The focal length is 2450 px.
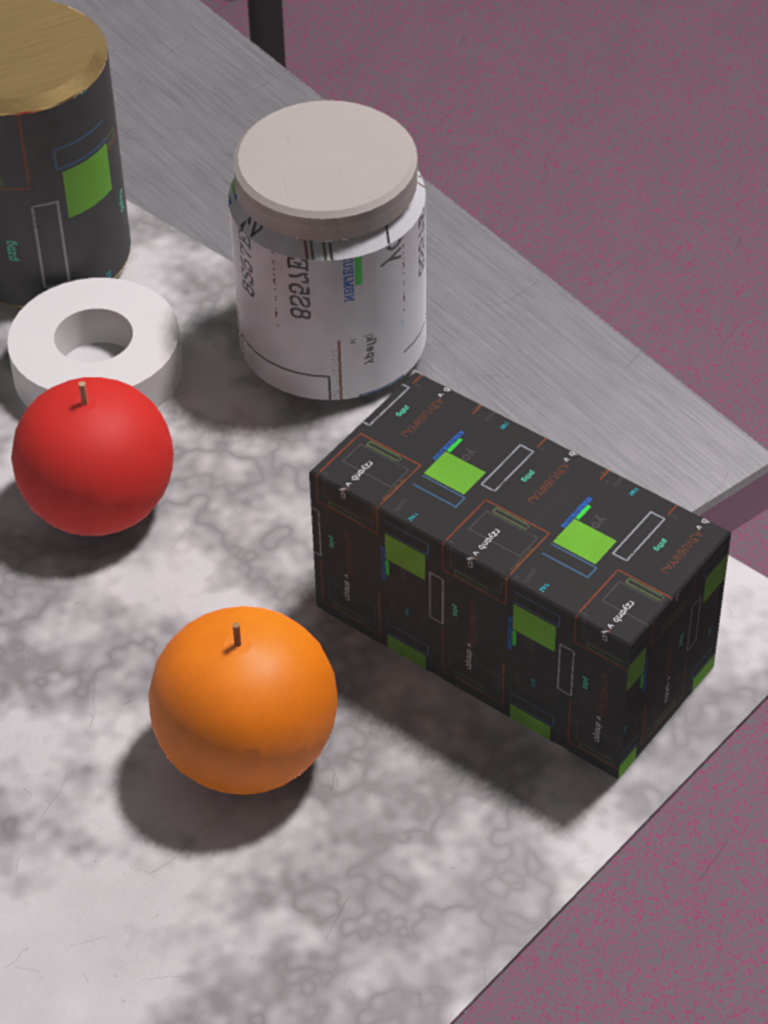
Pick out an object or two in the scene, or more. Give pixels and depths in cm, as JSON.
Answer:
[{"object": "jar", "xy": [329, 249], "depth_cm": 92.5}]

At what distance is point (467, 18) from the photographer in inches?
93.19

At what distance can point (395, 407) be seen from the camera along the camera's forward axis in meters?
0.879

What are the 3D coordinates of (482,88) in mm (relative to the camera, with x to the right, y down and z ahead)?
(92, -396, 2292)

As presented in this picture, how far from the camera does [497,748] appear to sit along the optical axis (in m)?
0.867

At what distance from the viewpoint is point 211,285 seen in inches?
40.77

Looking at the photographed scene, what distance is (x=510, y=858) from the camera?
0.835m

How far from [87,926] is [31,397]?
0.811 feet

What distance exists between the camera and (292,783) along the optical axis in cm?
85.8

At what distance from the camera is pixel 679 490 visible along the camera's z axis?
954mm

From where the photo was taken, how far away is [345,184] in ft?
3.031

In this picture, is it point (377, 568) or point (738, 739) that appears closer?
point (377, 568)

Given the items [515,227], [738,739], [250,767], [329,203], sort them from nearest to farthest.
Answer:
1. [250,767]
2. [329,203]
3. [738,739]
4. [515,227]

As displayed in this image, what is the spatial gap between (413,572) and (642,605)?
0.087 m

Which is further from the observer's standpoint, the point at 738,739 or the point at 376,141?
the point at 738,739

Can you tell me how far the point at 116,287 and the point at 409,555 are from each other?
0.224 metres

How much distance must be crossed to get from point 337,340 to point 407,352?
0.038 metres

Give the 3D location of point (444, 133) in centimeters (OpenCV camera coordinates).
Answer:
(5.6, -34.7, 224.8)
